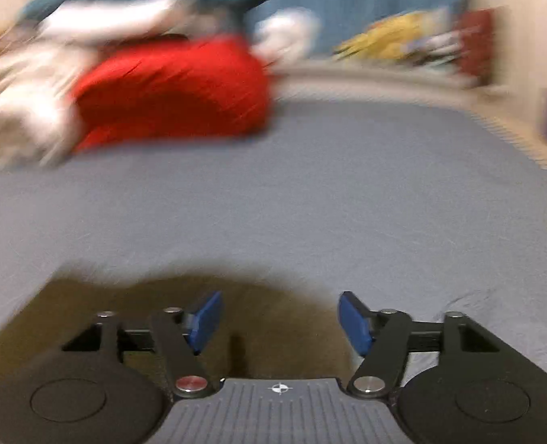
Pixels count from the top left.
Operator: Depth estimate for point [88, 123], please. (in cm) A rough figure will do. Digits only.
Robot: 72
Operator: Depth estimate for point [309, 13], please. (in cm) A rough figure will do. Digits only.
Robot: 160
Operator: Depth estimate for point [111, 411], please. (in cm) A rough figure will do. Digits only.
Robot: 5
